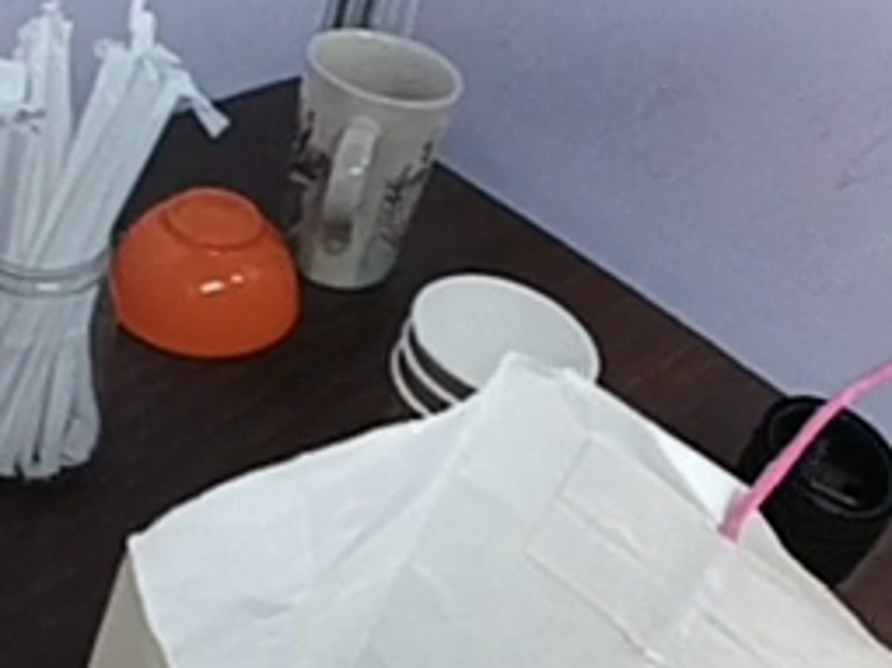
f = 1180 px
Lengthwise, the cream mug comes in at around 159mm.
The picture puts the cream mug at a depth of 681mm.
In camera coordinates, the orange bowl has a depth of 629mm.
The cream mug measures 79mm across.
